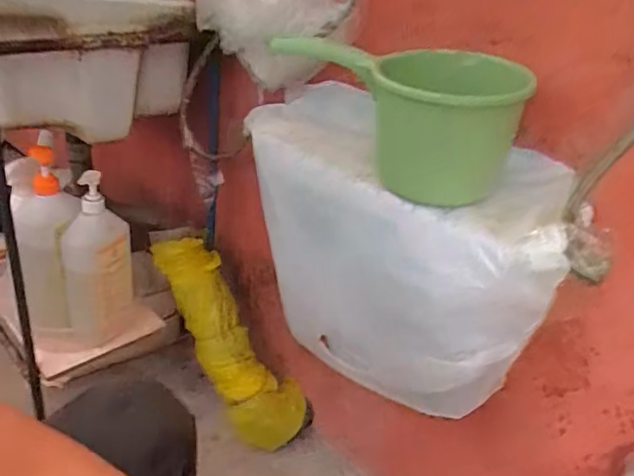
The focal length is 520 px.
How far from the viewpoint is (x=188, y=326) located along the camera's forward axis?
91.0 cm

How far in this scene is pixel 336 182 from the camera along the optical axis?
0.56 metres

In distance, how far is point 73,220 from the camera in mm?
750

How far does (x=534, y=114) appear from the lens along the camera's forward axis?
577mm

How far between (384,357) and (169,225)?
47.4 centimetres

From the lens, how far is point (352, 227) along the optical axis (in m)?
0.58

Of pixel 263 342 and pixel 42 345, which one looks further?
pixel 263 342

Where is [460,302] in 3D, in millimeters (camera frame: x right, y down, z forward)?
(142, 64, 515)

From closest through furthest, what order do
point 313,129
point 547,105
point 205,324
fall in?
point 547,105 → point 313,129 → point 205,324

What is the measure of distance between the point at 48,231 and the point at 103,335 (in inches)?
7.06

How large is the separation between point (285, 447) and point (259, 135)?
0.59 metres

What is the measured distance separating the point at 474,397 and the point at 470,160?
310 mm

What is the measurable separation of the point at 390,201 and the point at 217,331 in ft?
1.61

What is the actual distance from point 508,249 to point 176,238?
56.8cm

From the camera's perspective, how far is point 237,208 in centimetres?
89.6

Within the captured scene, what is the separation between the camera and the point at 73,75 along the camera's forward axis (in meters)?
0.69

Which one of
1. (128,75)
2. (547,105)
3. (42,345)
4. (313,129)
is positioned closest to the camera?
(547,105)

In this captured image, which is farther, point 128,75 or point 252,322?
point 252,322

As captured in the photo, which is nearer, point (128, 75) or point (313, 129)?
point (313, 129)

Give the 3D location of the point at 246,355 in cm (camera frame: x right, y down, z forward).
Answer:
(-12.3, 20.3, 89.7)

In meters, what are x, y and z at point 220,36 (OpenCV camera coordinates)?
(-0.124, -0.259, 0.667)

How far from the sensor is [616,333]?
21.41 inches

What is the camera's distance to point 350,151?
23.96 inches
